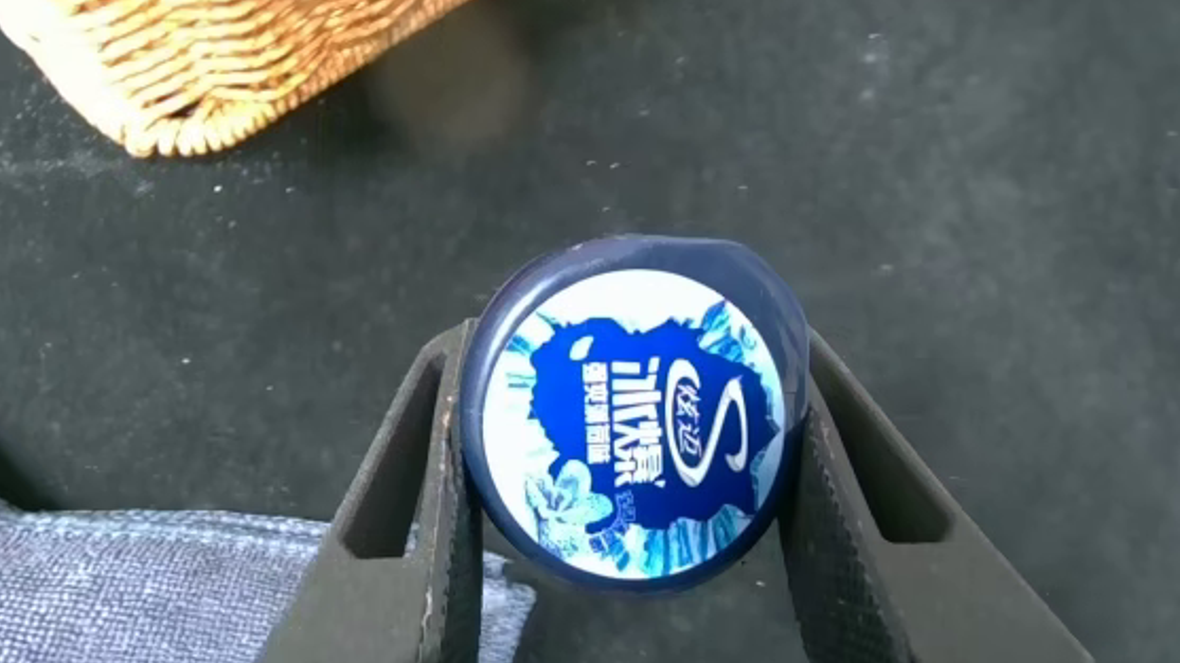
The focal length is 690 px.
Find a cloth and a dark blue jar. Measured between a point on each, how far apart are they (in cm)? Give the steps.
Cloth: pixel (85, 619), depth ≈ 12.4 cm
Dark blue jar: pixel (636, 388), depth ≈ 8.8 cm
Difference in the image plane ≈ 10.6 cm
Depth difference = 12.4 − 8.8 = 3.6 cm
Distance = √(difference in the image plane² + depth difference²) = √(10.6² + 3.6²) = 11.2 cm
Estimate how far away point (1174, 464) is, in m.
0.212
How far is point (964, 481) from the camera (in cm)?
19.6
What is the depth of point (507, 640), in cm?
15.0
